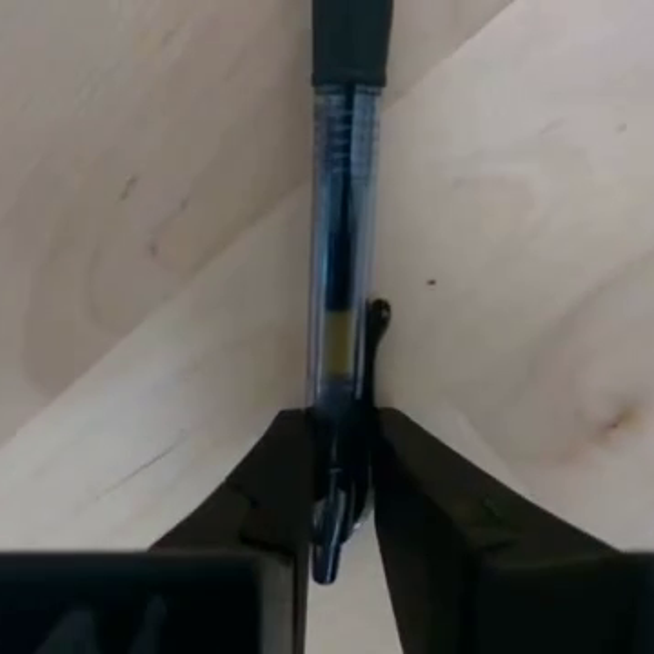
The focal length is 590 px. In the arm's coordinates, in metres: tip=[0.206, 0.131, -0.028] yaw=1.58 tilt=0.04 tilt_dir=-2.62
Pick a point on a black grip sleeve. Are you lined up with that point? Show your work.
Black grip sleeve: at (344, 57)
Spot straight below the gripper: (337, 428)
Error right in the picture ~ -0.003 m
Error up in the picture ~ 0.061 m
Picture right, in the arm's axes = (cos(yaw), sin(yaw)) = (cos(1.58), sin(1.58)) = (-0.009, 1.000)
Picture up, in the arm's axes = (-sin(yaw), cos(yaw)) = (-1.000, -0.009)
Move = error right * picture right + error up * picture up = -0.003 * (-0.009, 1.000) + 0.061 * (-1.000, -0.009) = (-0.061, -0.004) m
Goal = tip + move = (0.206, 0.131) + (-0.061, -0.004) = (0.145, 0.127) m
Length of the move = sqrt((-0.061)**2 + (-0.004)**2) = 0.061 m
Lined up (within 0.02 m)? 0.061 >= 0.02, so no
